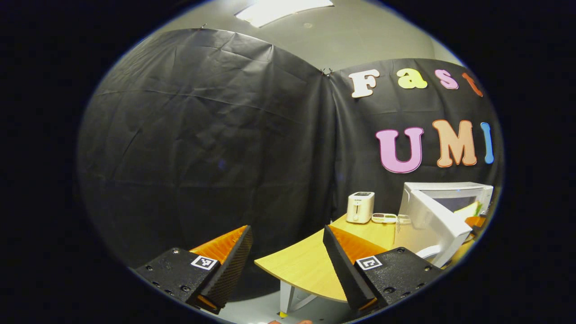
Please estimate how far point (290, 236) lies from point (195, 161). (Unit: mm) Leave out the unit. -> 559
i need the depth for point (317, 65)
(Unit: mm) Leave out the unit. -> 1125
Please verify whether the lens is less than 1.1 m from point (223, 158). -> Yes
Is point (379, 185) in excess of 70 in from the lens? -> No
